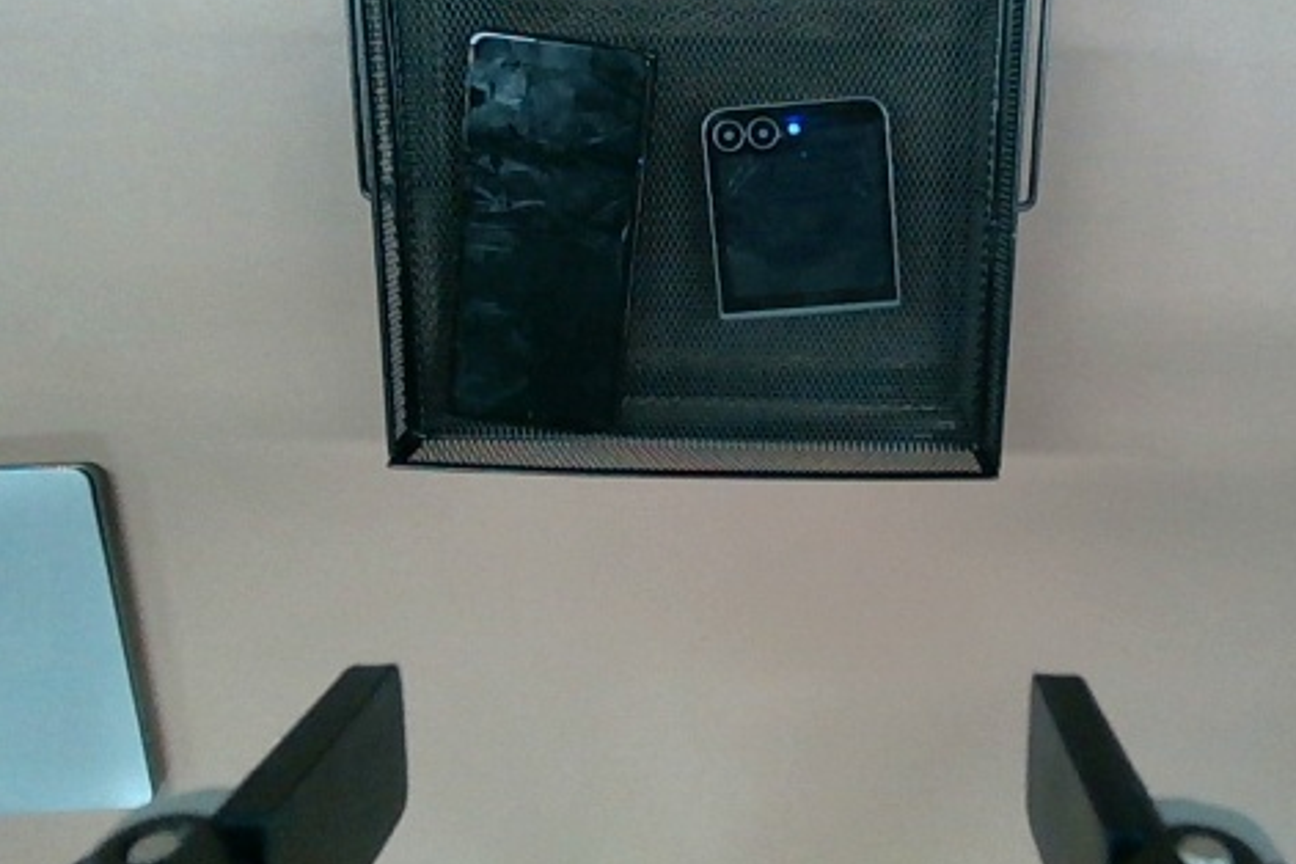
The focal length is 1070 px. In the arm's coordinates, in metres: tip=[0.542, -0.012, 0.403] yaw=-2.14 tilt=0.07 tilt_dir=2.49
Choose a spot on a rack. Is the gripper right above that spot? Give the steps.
Rack: at (692, 64)
Spot straight below the gripper: (772, 283)
Error right in the picture ~ -0.027 m
Error up in the picture ~ 0.107 m
Picture right, in the arm's axes = (cos(yaw), sin(yaw)) = (cos(-2.14), sin(-2.14)) = (-0.539, -0.842)
Picture up, in the arm's axes = (-sin(yaw), cos(yaw)) = (0.842, -0.539)
Move = error right * picture right + error up * picture up = -0.027 * (-0.539, -0.842) + 0.107 * (0.842, -0.539) = (0.105, -0.035) m
New position = tip + move = (0.542, -0.012) + (0.105, -0.035) = (0.647, -0.047) m
Length of the move = sqrt(0.105**2 + (-0.035)**2) = 0.111 m
Lined up (within 0.02 m)? 0.111 >= 0.02, so no
